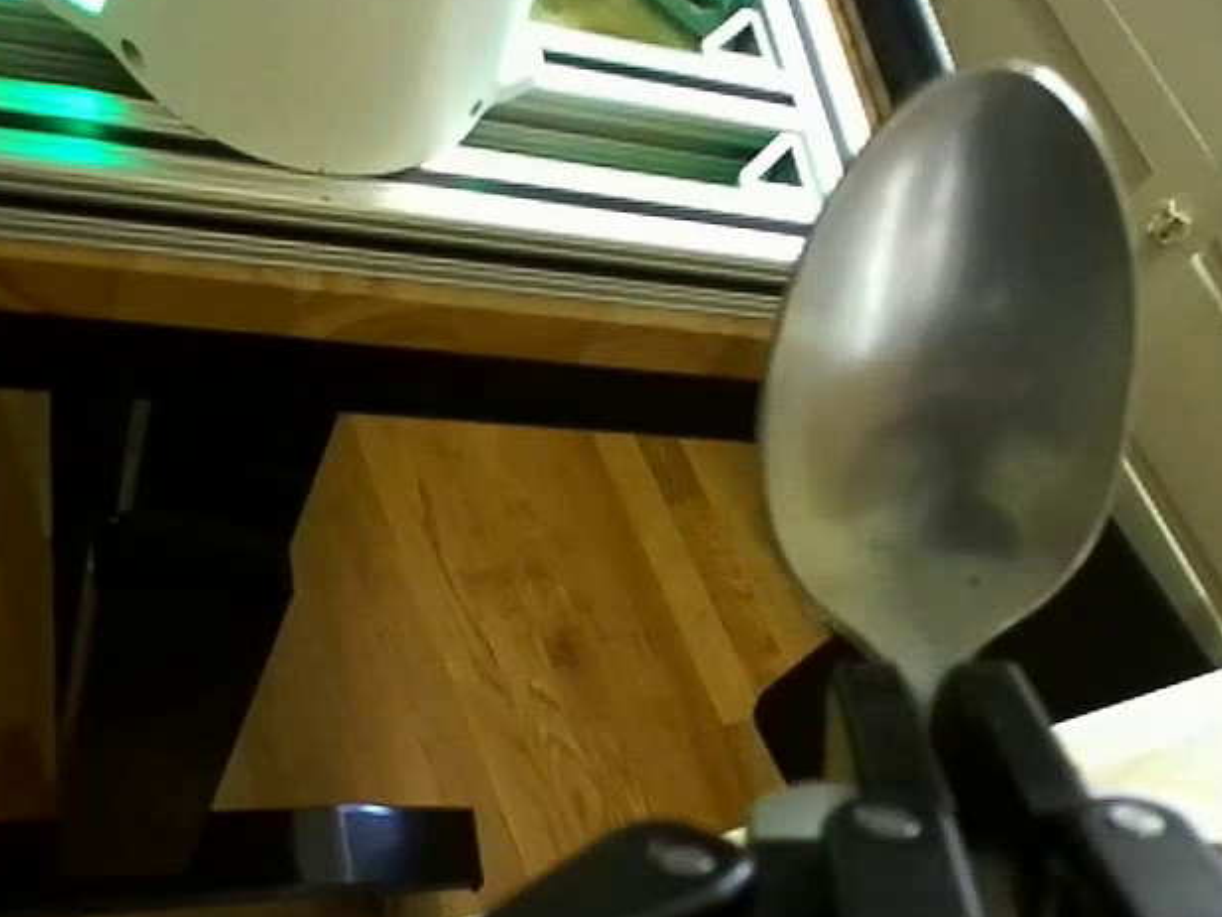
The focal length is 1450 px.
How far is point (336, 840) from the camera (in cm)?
127.3
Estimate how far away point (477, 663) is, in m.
1.54
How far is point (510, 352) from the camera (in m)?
0.60
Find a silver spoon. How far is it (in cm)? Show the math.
Pixel: (955, 330)
Edge pixels: (883, 658), (1030, 67)
Size in pixels = √((1030 - 883)² + (658 - 67)²) = 609 px
True size ≈ 6.8 cm
Distance from the camera = focal length · true size / size in pixels = 1450 · 6.8 / 609 = 16.2 cm
